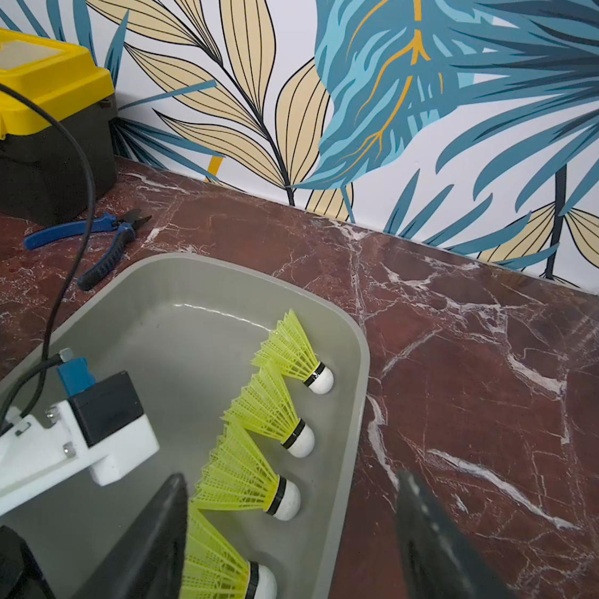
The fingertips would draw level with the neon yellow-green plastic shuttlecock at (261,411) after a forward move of 161 millimeters.
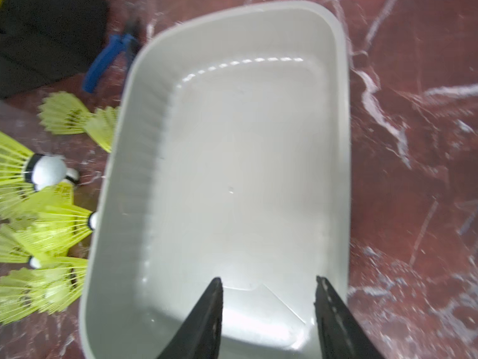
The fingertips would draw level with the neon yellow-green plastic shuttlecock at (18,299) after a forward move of 113 millimeters.
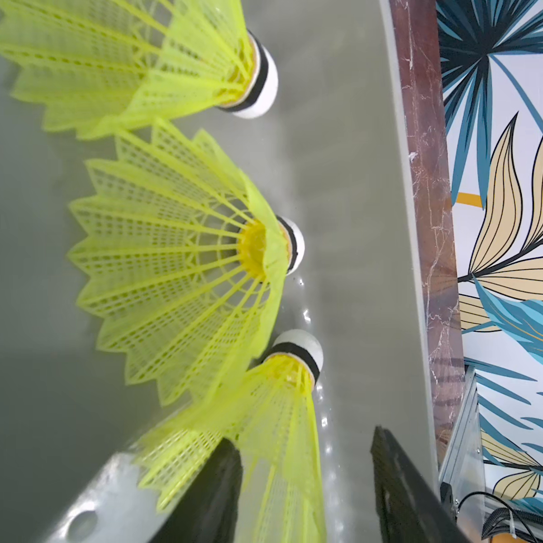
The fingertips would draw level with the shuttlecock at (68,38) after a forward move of 37 millimeters.
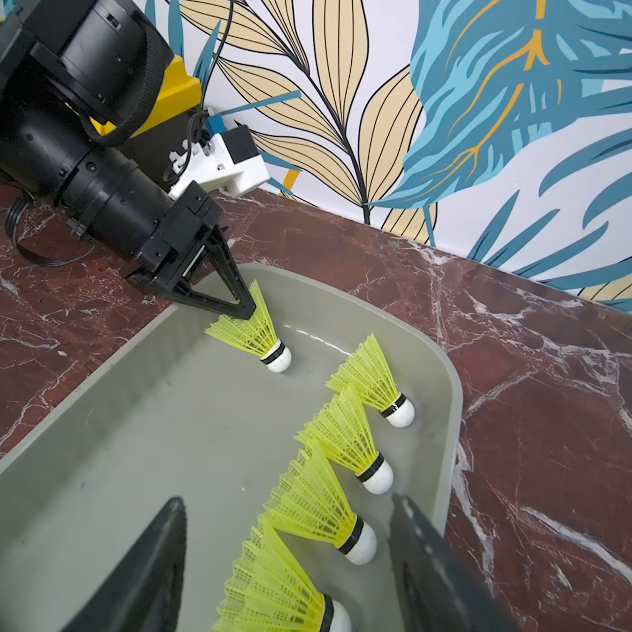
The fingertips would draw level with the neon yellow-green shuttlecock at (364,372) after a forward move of 195 millimeters.
